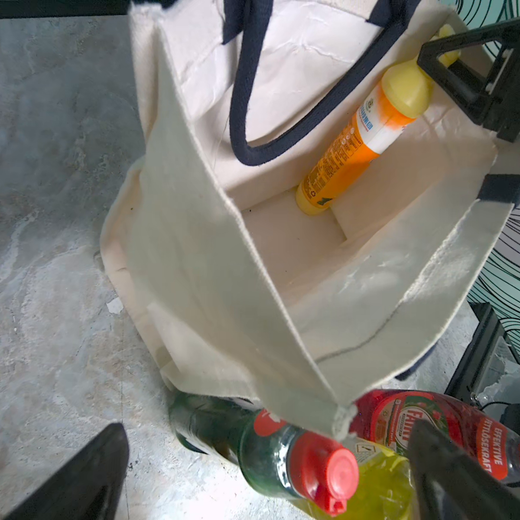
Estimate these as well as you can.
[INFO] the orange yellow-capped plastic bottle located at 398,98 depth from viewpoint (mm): 279
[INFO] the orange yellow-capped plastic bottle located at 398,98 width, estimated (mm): 47
